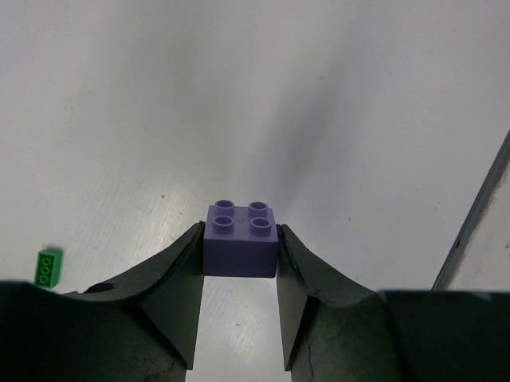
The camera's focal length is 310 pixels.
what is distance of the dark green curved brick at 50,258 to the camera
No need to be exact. 28 cm.
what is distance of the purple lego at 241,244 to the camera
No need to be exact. 12 cm.
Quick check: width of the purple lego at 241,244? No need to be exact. 3 cm.
